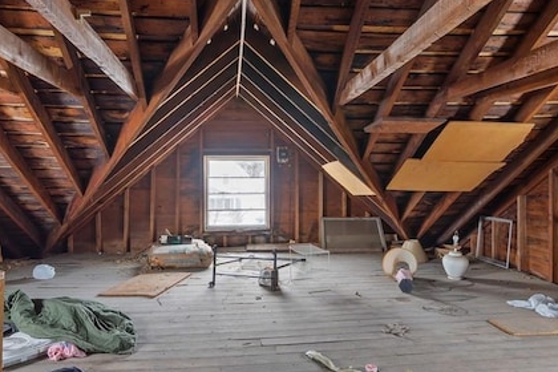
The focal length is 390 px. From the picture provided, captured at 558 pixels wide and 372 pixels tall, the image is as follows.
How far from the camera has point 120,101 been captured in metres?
3.69

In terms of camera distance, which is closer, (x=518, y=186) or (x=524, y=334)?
(x=524, y=334)

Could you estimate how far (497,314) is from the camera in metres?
3.70

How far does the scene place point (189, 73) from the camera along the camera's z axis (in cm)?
367

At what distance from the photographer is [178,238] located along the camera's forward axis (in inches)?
236

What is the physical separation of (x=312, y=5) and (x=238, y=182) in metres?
4.65

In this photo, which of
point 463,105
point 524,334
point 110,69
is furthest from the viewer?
point 463,105

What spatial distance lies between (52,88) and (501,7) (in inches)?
144

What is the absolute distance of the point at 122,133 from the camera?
3937 millimetres

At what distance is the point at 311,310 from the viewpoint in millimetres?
3846

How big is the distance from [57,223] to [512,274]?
638cm

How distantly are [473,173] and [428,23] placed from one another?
310 cm

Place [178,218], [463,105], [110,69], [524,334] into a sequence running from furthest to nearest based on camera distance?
1. [178,218]
2. [463,105]
3. [524,334]
4. [110,69]

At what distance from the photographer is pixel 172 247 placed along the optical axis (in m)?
5.60

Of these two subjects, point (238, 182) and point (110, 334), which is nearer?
point (110, 334)

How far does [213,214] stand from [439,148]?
14.2 ft

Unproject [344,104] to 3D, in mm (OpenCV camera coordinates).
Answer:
(630, -788, 3705)

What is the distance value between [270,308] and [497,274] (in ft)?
11.0

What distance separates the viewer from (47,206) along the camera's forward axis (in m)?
4.99

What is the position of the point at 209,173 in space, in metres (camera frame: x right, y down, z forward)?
(-1.30, -0.24, 7.15)

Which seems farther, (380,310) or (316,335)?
(380,310)

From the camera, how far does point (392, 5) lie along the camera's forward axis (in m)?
2.87

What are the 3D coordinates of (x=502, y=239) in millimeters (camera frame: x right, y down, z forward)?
(3351, 803, 5821)
